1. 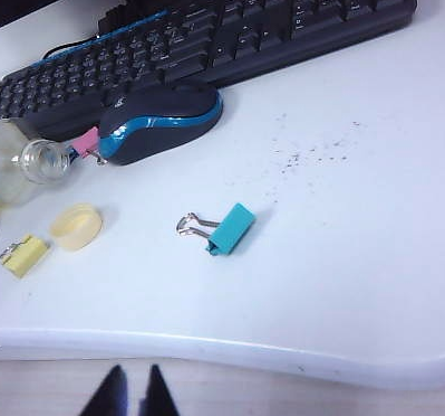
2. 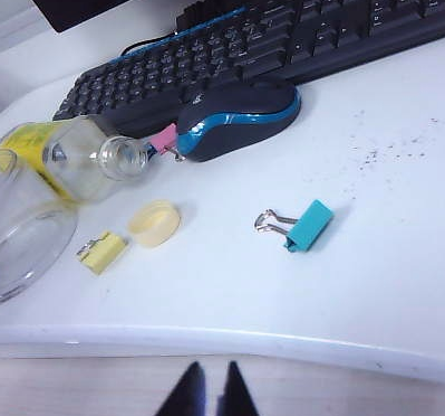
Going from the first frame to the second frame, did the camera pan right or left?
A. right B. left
B.
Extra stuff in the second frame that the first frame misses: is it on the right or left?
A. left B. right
A.
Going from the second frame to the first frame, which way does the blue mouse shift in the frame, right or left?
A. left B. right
A.
